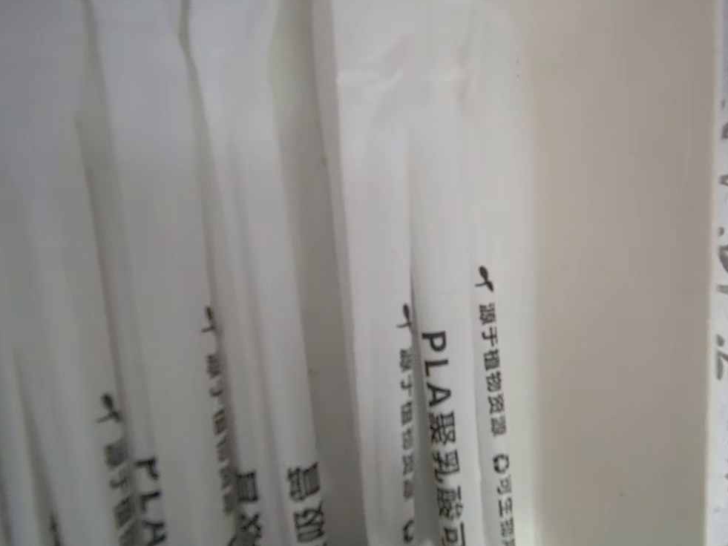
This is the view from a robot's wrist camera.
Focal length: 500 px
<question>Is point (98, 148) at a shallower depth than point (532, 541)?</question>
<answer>Yes</answer>
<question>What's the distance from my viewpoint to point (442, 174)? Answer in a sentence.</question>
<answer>The estimated depth of point (442, 174) from the camera is 94 millimeters.</answer>
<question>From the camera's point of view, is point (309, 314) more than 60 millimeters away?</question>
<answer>Yes</answer>
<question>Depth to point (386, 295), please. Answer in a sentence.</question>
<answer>From the viewpoint of this photo, point (386, 295) is 90 millimeters away.</answer>
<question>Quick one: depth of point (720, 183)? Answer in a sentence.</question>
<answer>The depth of point (720, 183) is 112 millimeters.</answer>
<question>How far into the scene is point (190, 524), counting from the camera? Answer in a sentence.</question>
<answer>From where the picture was taken, point (190, 524) is about 86 millimeters away.</answer>
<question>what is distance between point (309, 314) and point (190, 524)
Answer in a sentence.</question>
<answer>As the crow flies, point (309, 314) to point (190, 524) is 38 millimeters.</answer>
